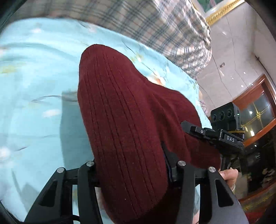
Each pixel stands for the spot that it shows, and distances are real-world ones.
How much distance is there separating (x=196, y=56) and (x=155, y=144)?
2.423 feet

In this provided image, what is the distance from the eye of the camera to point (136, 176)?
0.070 m

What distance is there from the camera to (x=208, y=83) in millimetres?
1196

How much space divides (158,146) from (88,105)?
0.238 ft

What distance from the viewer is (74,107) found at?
0.580 feet

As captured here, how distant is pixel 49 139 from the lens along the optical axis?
0.404ft

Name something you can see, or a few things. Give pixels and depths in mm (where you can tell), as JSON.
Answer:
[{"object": "wood-framed glass panel", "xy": [255, 107]}, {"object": "dark red ribbed knit garment", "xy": [124, 120], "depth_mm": 85}, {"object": "light blue flowered bed sheet", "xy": [34, 89]}, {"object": "plaid blanket", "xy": [155, 26], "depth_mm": 313}]

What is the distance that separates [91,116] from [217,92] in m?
1.854

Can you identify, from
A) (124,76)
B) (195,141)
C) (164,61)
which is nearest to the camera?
(124,76)

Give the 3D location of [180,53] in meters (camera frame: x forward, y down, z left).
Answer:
(0.488, -0.352, -0.251)

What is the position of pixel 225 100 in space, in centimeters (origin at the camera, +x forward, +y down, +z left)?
(128.2, -25.4, -149.1)

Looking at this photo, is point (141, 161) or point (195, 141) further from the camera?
point (195, 141)

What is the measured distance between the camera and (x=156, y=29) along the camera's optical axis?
33.1cm

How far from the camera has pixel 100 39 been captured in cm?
26.1

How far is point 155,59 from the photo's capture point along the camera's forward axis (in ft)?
1.367

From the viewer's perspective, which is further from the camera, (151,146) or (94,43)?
(94,43)

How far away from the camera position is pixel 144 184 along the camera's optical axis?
0.223 ft

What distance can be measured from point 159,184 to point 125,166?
0.101 feet
